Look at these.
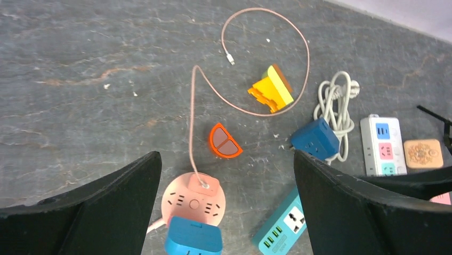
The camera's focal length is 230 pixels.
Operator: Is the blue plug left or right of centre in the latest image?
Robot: right
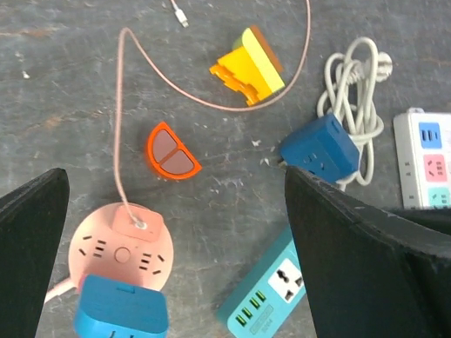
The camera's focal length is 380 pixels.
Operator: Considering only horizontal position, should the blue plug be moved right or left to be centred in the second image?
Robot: left
